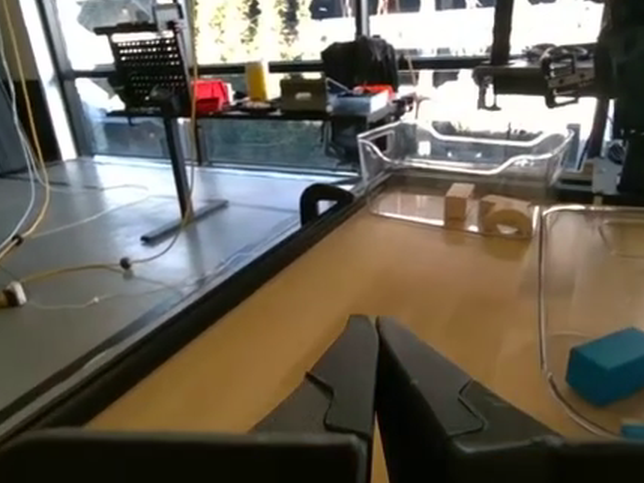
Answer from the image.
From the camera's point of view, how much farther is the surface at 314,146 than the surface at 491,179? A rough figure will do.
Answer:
2.9 m
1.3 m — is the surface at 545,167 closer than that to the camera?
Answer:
yes
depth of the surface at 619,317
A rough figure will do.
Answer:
0.4 m
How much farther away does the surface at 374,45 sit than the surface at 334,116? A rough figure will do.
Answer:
0.8 m
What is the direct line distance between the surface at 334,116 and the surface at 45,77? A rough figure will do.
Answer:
3.2 m
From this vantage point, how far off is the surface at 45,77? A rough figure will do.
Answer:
4.0 m
